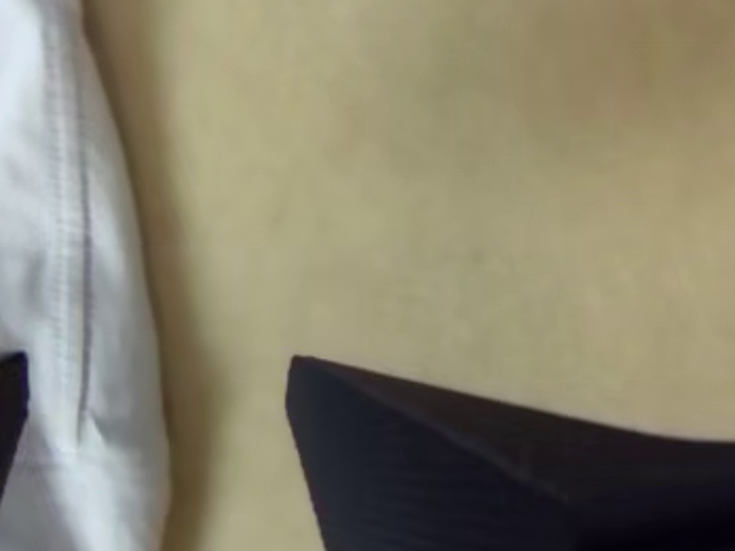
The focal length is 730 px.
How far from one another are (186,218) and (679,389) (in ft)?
0.481

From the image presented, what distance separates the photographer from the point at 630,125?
19.3 cm

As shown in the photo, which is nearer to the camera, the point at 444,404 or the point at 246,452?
the point at 444,404

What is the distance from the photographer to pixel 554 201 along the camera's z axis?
0.627ft

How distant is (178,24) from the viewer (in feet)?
0.593

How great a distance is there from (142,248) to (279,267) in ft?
0.117

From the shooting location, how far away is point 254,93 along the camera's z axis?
0.599 ft

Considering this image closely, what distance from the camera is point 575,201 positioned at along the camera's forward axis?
19.2 cm

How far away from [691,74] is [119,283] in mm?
173

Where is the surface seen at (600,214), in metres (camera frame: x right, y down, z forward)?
(0.065, -0.015, 0.192)

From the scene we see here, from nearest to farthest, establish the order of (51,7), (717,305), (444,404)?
(444,404)
(51,7)
(717,305)

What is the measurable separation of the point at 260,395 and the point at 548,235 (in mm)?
86

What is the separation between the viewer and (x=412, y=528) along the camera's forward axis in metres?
0.077

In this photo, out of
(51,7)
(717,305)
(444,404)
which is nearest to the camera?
(444,404)

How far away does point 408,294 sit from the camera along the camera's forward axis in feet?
0.613

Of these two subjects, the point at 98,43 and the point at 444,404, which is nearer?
the point at 444,404

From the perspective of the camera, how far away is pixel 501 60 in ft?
0.622

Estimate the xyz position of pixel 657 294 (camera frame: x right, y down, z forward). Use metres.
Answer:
(0.083, 0.007, 0.194)

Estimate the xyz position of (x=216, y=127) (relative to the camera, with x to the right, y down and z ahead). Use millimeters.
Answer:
(-39, -38, 182)

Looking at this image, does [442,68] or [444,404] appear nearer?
[444,404]

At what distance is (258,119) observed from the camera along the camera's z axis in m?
0.183

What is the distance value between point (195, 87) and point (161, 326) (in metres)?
0.063
